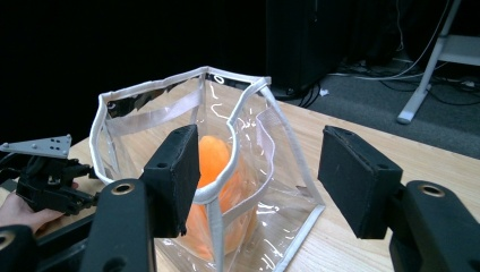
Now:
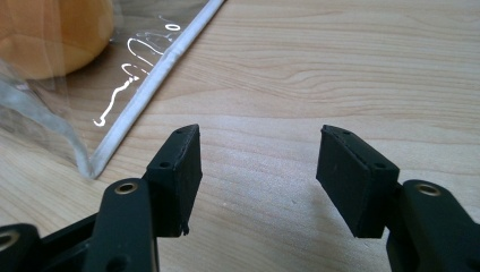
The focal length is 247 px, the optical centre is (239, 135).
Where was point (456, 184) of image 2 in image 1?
out of view
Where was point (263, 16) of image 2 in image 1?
[344, 240]
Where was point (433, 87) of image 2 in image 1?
out of view
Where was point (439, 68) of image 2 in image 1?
out of view
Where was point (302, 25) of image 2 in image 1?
[370, 261]
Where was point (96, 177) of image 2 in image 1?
out of view
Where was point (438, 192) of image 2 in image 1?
on the gripper
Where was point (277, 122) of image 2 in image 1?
out of view
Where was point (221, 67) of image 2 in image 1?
out of view
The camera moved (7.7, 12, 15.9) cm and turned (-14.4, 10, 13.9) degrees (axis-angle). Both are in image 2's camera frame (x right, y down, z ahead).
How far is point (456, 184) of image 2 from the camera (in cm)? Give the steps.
Same point in image 1: out of view, so can't triangulate
Estimated depth ~ 10.9 cm
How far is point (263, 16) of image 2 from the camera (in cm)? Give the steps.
Same point in image 1: (344, 240)
Lens distortion: small
Corrected for the turn = (344, 240) rotated by (14.4, -10, -13.9) degrees = (304, 149)
Shift in y = 149 - 16 = 133 px
Pixels from centre = 149 - 135 = 14 px
Depth = (focal length * move down - pixels from centre * move ahead) / shift = (247 * 12 - 14 * 15.9) / 133 = (2964 - 222.6) / 133 = 2741.4 / 133 = 20.6 cm
